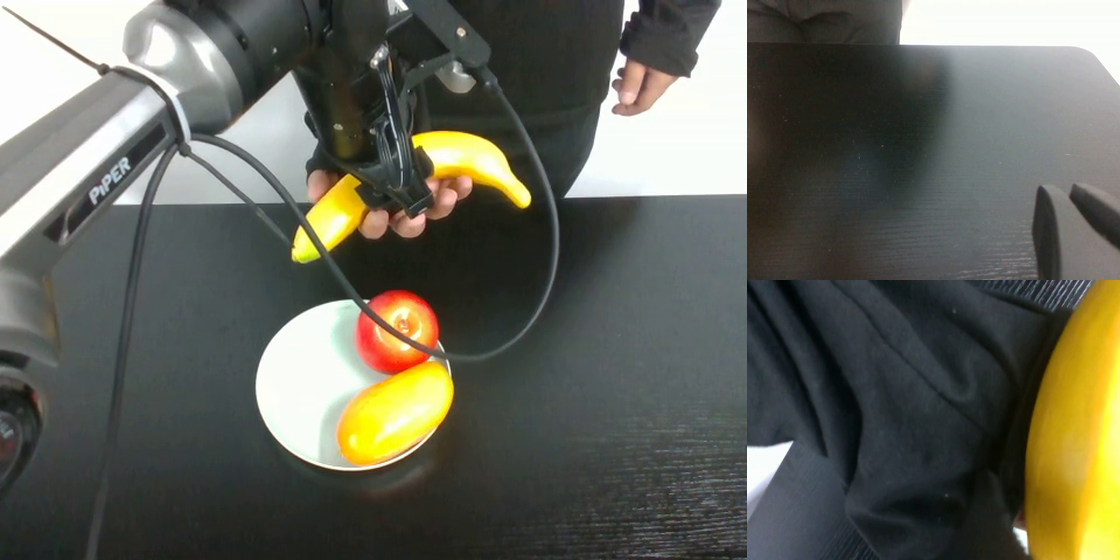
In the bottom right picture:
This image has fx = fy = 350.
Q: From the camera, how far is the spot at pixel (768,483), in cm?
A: It's about 42 centimeters away.
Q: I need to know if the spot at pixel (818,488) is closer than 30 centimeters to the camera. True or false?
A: False.
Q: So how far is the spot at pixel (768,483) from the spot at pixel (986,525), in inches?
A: The distance is about 16 inches.
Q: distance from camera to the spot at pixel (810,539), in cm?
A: About 41 centimeters.
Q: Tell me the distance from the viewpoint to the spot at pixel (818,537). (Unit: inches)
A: It's about 16 inches away.
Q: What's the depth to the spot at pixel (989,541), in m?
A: Close to 0.07 meters.
